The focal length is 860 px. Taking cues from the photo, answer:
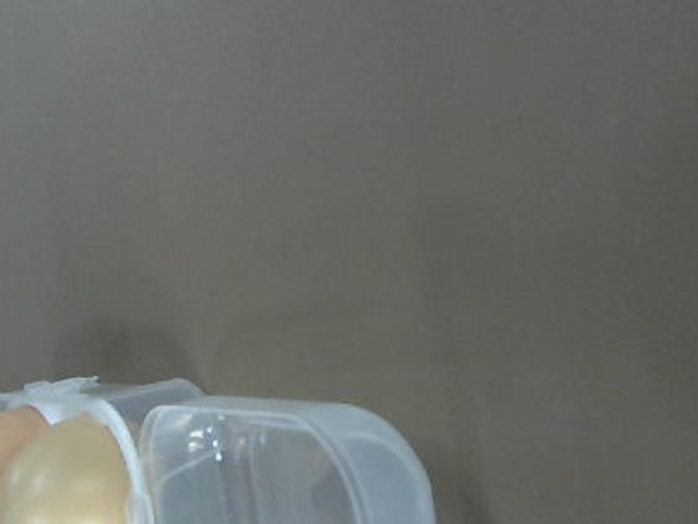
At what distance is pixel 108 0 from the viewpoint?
0.945ft

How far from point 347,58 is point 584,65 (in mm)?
66

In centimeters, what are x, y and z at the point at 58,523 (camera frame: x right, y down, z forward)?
(-8.5, 7.6, 25.0)

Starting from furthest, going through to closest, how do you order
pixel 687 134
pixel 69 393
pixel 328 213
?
pixel 69 393, pixel 328 213, pixel 687 134

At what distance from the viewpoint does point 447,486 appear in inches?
8.57

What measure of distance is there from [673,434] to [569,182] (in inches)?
2.17

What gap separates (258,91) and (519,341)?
0.342 ft

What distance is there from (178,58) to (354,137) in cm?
7.8

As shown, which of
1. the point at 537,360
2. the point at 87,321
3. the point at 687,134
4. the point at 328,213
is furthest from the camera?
the point at 87,321

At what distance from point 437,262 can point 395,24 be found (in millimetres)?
59

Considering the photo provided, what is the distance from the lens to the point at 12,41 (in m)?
0.338

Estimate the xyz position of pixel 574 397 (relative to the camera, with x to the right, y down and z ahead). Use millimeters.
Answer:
(49, 29, 190)

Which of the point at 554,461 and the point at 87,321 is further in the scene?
the point at 87,321

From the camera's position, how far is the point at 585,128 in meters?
0.179

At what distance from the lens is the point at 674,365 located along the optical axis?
0.572 feet

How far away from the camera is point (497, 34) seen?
0.189 metres

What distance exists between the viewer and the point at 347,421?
8.31 inches

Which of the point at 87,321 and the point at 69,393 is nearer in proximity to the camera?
the point at 69,393

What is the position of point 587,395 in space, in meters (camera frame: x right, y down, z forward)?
(0.051, 0.029, 0.188)

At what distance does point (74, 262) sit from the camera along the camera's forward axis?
1.078 ft

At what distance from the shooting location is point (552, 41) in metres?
0.181

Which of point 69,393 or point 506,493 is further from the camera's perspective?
point 69,393

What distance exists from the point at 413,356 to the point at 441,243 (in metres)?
0.031
